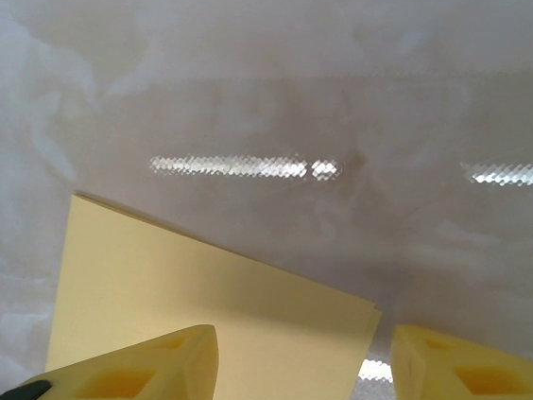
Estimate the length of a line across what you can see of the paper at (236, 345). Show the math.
True span ≈ 9.7 cm
Endpoints: (60, 281), (351, 387)
Span in the image = √((351 − 60)² + (387 − 281)²) = 310 px
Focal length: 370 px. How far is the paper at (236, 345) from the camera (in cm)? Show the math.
Distance = focal length × true span ÷ span in the image = 370 × 9.7 ÷ 310 = 11.6 cm
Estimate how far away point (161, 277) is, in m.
0.11
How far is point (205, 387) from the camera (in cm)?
8.6
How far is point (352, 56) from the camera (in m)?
0.09
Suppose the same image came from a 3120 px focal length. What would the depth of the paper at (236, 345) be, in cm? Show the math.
Distance = focal length × true span ÷ span in the image = 3120 × 9.7 ÷ 310 = 97.6 cm
